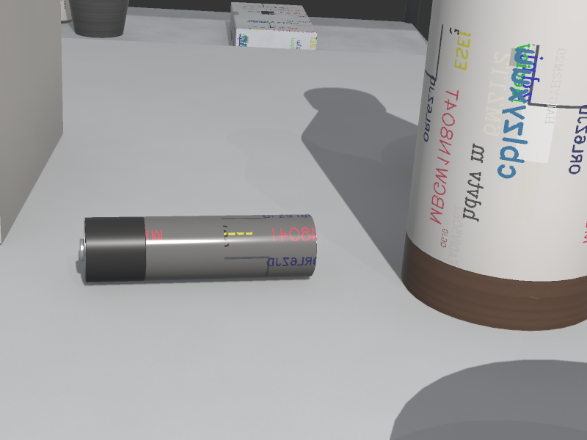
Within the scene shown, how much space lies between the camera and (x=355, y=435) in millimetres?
224

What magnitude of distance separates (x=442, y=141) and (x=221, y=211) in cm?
9.9

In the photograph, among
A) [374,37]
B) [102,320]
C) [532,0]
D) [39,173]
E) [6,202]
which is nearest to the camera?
[532,0]

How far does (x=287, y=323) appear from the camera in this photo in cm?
27.1

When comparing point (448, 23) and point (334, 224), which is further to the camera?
point (334, 224)

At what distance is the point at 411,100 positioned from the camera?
49.7cm

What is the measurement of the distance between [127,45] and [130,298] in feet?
1.037

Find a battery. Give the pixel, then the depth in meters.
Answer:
[197, 247], 0.282 meters

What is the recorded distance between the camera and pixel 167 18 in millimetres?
1389

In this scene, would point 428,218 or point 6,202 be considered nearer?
point 428,218

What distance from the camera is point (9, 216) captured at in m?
0.314

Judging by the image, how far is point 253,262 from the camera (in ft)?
0.939

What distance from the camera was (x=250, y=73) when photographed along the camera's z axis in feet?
1.722

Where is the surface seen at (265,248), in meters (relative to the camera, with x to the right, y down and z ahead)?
(-0.008, 0.008, 0.286)

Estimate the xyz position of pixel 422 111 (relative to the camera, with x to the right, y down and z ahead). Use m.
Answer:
(0.036, -0.030, 0.281)

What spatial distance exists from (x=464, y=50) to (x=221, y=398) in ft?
0.349

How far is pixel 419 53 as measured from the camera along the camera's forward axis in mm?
1291

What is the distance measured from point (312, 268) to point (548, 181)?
0.072 m
